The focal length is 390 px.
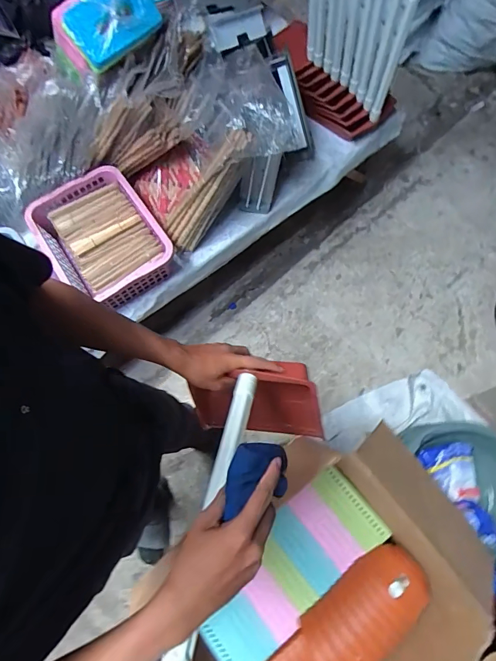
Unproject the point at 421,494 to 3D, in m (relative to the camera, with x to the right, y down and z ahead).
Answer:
(0.452, 0.428, 1.025)

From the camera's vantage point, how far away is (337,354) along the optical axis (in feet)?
5.156

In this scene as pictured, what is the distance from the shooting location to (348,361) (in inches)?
61.65

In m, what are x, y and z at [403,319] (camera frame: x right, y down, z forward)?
(0.629, -0.044, 1.592)

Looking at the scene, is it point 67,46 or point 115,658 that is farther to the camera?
point 67,46

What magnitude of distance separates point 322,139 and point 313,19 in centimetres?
96.5

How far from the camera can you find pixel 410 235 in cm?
171.7

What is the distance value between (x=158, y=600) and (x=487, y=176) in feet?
6.692

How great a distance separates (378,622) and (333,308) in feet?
3.394

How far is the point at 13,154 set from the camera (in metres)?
1.051

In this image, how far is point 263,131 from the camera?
103.6 centimetres

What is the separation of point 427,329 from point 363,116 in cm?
82.3

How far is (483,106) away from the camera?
1.839m

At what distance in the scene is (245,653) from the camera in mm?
1061

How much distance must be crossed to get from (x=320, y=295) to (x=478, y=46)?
130.7 cm

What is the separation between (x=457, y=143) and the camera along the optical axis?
5.948 ft

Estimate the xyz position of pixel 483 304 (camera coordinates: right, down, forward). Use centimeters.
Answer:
(95.5, -10.6, 159.5)

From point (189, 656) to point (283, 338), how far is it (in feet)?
4.129

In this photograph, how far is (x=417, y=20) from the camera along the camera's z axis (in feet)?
5.803

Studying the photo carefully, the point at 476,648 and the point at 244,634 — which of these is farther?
the point at 244,634

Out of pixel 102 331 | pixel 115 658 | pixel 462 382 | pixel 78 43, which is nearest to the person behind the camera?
pixel 115 658

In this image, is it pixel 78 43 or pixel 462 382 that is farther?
pixel 462 382

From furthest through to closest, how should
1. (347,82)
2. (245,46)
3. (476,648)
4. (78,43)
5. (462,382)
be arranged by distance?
(462,382) > (347,82) > (245,46) > (78,43) > (476,648)
